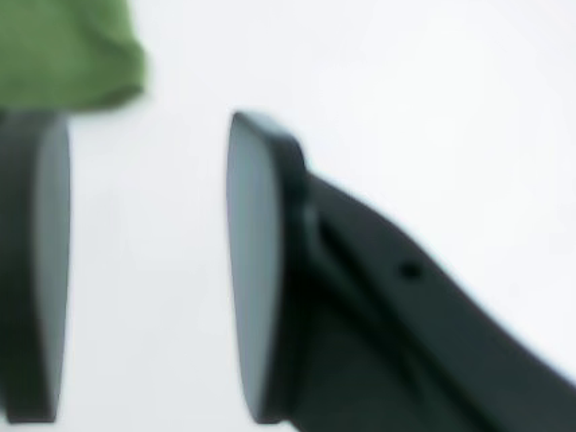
Input: What's the depth to the surface at 545,306?
Output: 19.0 centimeters.
Input: If you measured from the camera, would the surface at 425,283 or the surface at 195,412 be closer?
Output: The surface at 425,283.
Input: Is the surface at 378,308 located more distant from the camera compared to the surface at 300,51? (Y/N)
Output: N.
Input: Calculate the distance from the surface at 378,308 to the surface at 195,412.
Output: 9.9 centimeters.
Input: From where this photo was taken, how far away is the surface at 97,62?
Output: 19.6 centimeters.
Input: Please compute the straight-line distance between the surface at 97,62 and the surface at 300,51.
Output: 5.7 centimeters.
Input: Is the surface at 167,119 out past 9 centimeters from the camera? (Y/N)
Output: Y.
